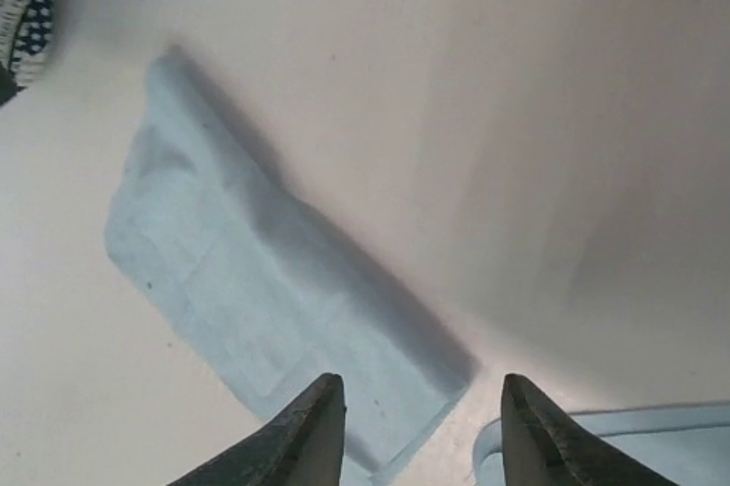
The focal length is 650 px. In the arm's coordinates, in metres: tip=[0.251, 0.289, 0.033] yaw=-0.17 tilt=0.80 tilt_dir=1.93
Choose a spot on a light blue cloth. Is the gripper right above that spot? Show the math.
Light blue cloth: pixel (288, 311)
Spot straight below the gripper: (474, 351)
Error right in the image ≈ -0.062 m
Error up in the image ≈ 0.005 m
Image right, in the arm's axes = (cos(yaw), sin(yaw)) = (cos(-0.17), sin(-0.17)) = (0.986, -0.169)
Image up, in the arm's axes = (-sin(yaw), cos(yaw)) = (0.169, 0.986)
Move = error right · image right + error up · image up = -0.062 · (0.986, -0.169) + 0.005 · (0.169, 0.986) = (-0.060, 0.015) m
Target = tip + move = (0.251, 0.289) + (-0.060, 0.015) = (0.191, 0.304) m
Length of the move = √((-0.060)² + 0.015²) = 0.062 m
Lined up (within 0.02 m)? 0.062 ≥ 0.02, so no
